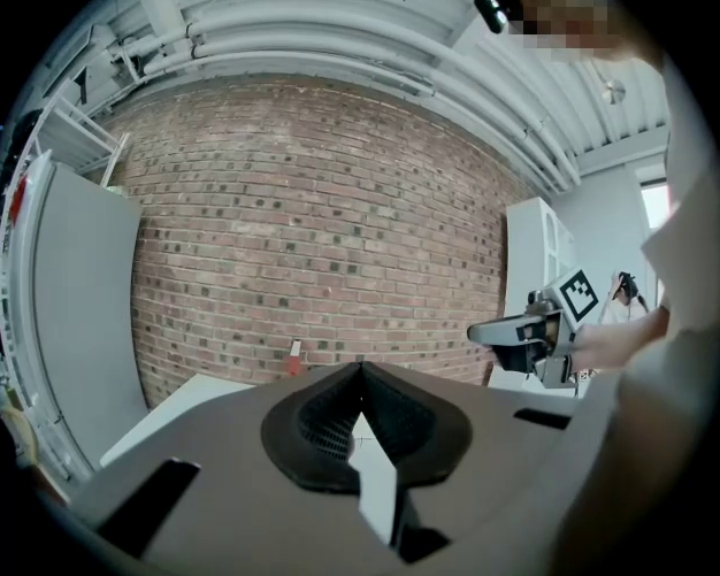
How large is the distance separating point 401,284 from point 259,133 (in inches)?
41.25

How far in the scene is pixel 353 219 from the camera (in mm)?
753

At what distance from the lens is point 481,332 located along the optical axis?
215 mm

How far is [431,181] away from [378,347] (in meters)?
0.958

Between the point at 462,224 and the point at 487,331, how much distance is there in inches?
37.33

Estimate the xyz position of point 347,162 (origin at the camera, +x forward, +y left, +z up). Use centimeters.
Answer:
(72.9, 6.0, 61.0)

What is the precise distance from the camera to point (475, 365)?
99.7 cm

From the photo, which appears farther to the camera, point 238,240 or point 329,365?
point 329,365

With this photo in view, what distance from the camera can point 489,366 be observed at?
1042mm

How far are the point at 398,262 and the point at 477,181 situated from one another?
2.997 ft

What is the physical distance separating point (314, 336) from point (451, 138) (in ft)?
5.002

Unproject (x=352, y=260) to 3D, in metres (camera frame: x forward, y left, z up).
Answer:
(0.761, 0.033, 0.123)

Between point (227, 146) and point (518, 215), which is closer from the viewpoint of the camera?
point (227, 146)

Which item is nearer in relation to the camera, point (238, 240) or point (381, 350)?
point (238, 240)

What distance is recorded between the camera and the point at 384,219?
789mm

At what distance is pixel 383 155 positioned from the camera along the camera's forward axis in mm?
772

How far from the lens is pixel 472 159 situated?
94.9 cm

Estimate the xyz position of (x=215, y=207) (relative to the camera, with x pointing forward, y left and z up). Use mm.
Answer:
(594, 641, 353)

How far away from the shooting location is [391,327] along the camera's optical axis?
0.822 meters

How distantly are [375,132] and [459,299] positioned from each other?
1.062 meters

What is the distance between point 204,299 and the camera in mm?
604
